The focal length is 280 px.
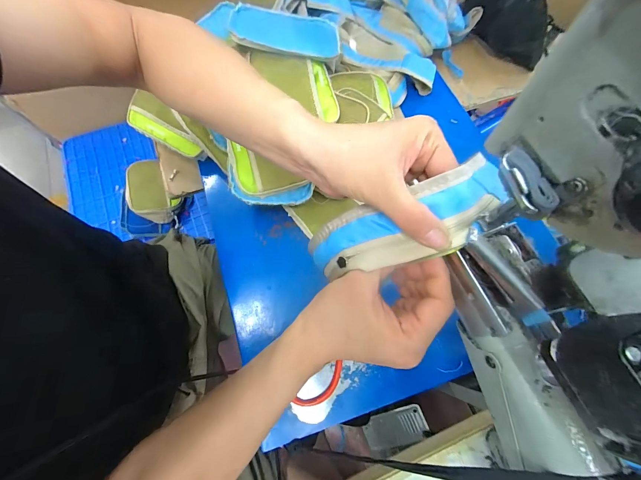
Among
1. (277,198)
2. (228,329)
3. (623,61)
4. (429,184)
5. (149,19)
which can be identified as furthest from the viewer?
(228,329)

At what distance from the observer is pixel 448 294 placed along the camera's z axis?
212mm

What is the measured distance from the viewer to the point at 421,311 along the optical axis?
8.11 inches

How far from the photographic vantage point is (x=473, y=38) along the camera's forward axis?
2.369 feet

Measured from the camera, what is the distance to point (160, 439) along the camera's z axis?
0.245 meters

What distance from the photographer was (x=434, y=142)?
8.10 inches

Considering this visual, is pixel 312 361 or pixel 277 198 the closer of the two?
pixel 312 361

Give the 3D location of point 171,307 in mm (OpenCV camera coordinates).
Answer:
(-222, 100, 418)

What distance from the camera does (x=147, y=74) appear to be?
10.48 inches

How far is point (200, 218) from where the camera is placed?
858 mm

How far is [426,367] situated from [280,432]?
0.753ft

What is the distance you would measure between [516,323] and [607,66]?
0.159m

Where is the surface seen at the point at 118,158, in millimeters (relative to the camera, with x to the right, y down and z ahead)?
(-657, -267, 913)

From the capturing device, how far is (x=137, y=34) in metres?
0.252

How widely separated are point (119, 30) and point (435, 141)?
0.936 feet

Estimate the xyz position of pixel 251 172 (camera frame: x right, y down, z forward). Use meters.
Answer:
(-0.118, -0.116, 0.478)

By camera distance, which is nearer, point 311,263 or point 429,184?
point 429,184

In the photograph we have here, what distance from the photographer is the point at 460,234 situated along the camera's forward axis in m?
0.204

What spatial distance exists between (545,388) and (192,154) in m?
0.557

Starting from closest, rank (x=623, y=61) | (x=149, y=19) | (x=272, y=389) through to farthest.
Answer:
(x=623, y=61) → (x=272, y=389) → (x=149, y=19)

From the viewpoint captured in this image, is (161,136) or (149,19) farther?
(161,136)

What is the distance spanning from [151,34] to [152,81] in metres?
0.038

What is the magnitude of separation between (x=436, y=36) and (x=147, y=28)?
595 millimetres
